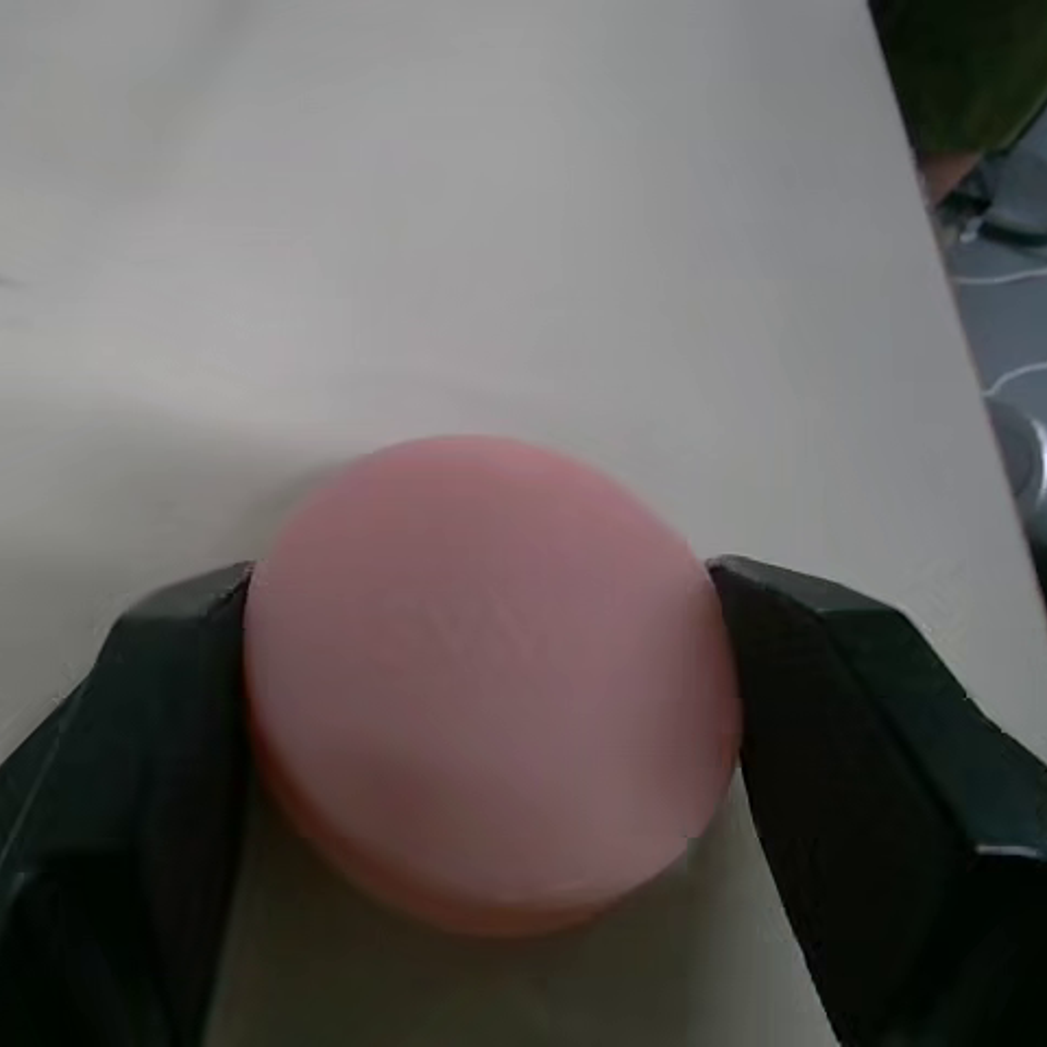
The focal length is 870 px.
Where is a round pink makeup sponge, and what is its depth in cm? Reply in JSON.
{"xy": [491, 692], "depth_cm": 7.7}
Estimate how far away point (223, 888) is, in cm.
7.6
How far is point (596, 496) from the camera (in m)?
0.091
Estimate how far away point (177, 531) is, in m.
0.109
